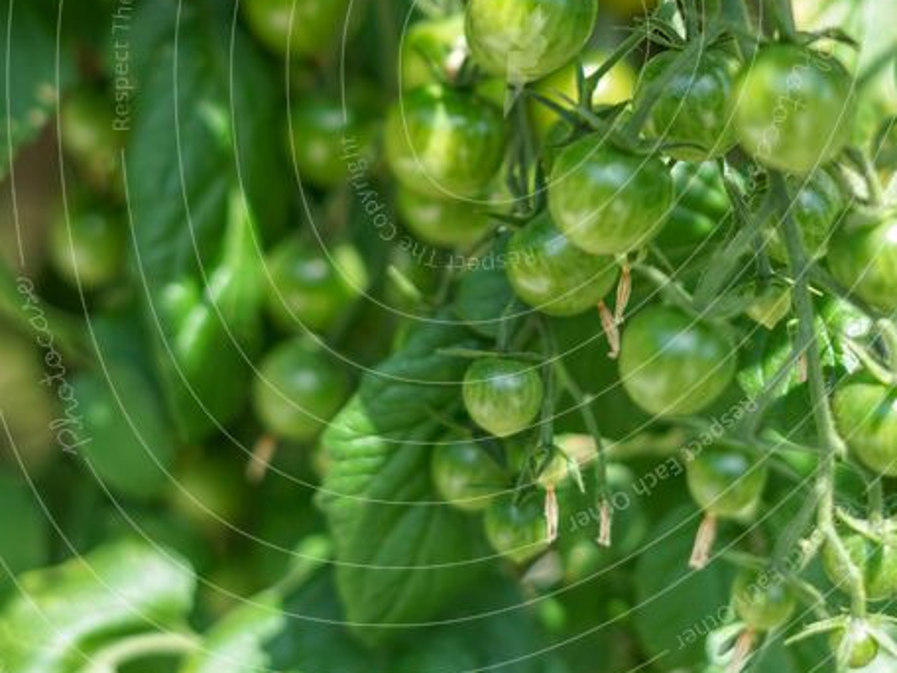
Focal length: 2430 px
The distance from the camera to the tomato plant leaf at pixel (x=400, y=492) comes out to 40.6 cm.
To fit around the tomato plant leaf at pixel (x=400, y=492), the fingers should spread 2.6 cm.
